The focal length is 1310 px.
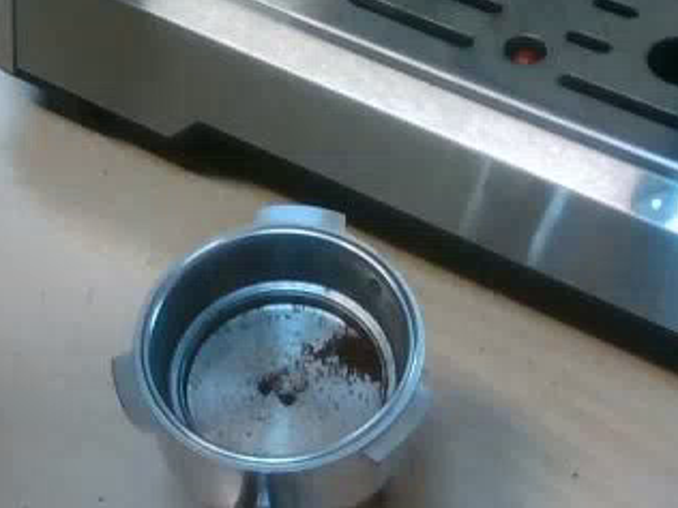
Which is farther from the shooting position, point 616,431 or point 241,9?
point 241,9

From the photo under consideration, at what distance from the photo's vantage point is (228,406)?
278 millimetres

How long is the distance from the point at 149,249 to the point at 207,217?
0.065 ft

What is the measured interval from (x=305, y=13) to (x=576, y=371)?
0.381 feet

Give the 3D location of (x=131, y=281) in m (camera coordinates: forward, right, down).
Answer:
(0.360, -0.057, 0.008)

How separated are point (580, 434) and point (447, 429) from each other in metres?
0.03

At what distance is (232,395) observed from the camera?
0.916 ft

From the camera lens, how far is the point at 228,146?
395 mm

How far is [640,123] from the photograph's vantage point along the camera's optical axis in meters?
0.32

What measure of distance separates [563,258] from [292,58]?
0.09 metres

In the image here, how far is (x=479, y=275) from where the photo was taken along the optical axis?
0.36 meters

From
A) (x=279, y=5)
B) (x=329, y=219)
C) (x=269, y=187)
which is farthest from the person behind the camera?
(x=269, y=187)

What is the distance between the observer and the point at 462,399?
333 millimetres

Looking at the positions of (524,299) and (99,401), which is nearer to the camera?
(99,401)

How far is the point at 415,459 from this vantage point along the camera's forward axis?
32.1 centimetres

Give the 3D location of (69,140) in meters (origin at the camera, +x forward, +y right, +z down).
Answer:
(0.397, -0.081, -0.034)

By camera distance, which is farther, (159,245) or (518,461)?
(159,245)

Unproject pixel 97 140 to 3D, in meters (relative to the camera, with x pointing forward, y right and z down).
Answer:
(0.397, -0.072, -0.034)

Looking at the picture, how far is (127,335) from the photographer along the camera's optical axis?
34.7 cm

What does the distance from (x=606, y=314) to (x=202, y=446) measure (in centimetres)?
12.8

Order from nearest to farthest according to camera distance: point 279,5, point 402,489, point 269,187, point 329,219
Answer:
point 329,219, point 402,489, point 279,5, point 269,187

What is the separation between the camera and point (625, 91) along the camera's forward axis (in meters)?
0.33

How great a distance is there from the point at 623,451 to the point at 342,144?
0.10m
